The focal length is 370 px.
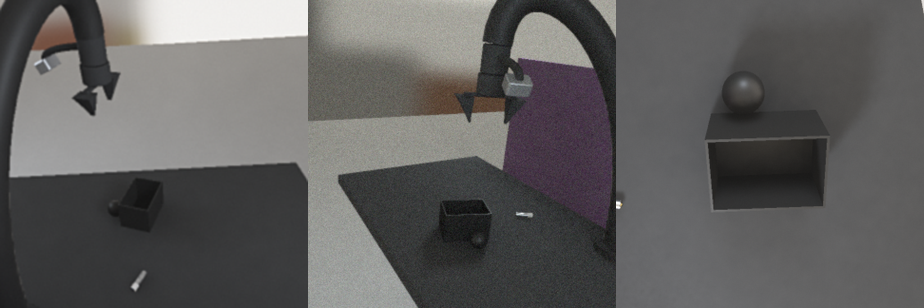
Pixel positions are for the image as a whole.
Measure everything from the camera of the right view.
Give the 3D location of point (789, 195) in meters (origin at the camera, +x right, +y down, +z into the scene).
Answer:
(0.019, 0.040, 0.365)

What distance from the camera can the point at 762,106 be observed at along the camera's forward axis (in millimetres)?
374

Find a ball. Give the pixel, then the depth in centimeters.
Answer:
[743,92], 32.6 centimeters

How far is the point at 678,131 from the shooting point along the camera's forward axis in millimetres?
379

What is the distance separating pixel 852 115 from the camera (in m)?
0.38

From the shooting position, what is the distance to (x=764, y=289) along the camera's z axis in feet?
1.57

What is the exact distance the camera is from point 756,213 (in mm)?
427

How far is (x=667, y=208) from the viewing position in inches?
16.42

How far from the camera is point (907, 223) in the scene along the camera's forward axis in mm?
446

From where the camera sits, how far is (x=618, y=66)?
0.35m

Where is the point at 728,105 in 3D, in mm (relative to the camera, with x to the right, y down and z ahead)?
(-38, -44, 337)
